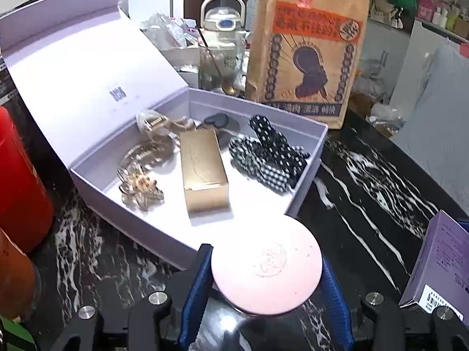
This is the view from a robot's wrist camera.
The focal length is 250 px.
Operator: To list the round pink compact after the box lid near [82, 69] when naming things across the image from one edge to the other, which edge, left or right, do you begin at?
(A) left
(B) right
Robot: A
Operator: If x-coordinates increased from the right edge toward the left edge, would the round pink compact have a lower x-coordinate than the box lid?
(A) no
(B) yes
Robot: B
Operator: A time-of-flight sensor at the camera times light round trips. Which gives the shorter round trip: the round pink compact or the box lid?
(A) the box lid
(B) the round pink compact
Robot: B
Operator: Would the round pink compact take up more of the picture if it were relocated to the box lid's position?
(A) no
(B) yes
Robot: A
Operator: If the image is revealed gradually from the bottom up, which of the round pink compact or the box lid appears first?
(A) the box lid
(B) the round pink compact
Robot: B
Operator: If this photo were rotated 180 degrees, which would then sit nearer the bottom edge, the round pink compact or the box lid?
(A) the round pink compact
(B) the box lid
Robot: B
